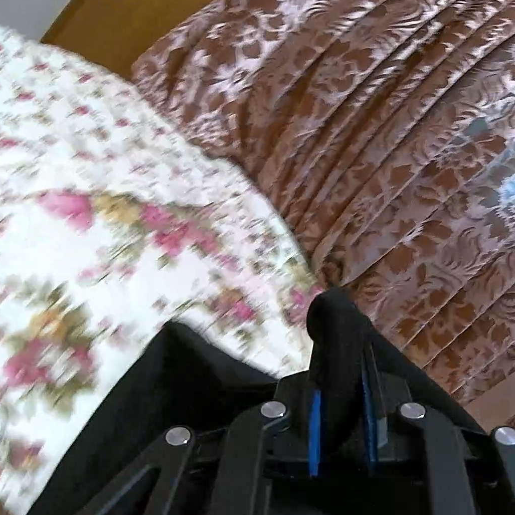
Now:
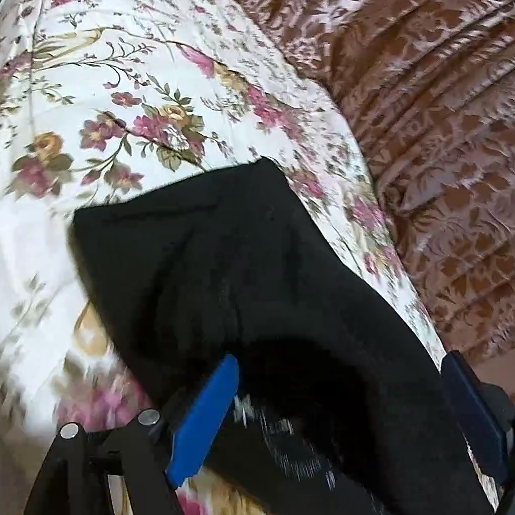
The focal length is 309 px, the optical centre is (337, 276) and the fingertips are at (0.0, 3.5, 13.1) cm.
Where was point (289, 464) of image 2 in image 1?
out of view
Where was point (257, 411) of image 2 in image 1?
out of view
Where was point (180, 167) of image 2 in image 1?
[76, 405]
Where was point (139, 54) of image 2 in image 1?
out of view
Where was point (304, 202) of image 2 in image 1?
[231, 342]
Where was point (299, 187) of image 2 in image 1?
[223, 319]
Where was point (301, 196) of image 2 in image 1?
[227, 332]
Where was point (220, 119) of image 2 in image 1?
[107, 291]
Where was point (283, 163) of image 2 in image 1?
[199, 298]
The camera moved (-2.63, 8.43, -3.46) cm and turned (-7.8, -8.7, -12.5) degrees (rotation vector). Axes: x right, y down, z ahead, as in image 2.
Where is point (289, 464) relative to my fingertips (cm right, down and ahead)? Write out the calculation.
Match in image 1: out of view, so can't triangulate
Depth ~ 13.7 cm
Right of the camera ~ -2.5 cm
Down from the camera ~ 9.7 cm
Offset = (right, down, depth) - fingertips = (-2.5, 9.7, 13.7) - (0.0, 3.5, 13.1) = (-2.5, 6.2, 0.6) cm
Would closing now pinch that exact spot? no
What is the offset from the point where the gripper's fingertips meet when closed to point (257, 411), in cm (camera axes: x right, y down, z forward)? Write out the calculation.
Match in image 1: out of view, so can't triangulate
Depth ~ 14.0 cm
Right of the camera ~ -4.0 cm
Down from the camera ~ 6.8 cm
Offset = (right, down, depth) - fingertips = (-4.0, 6.8, 14.0) - (0.0, 3.5, 13.1) = (-4.0, 3.3, 0.9) cm
Would closing now pinch that exact spot? no
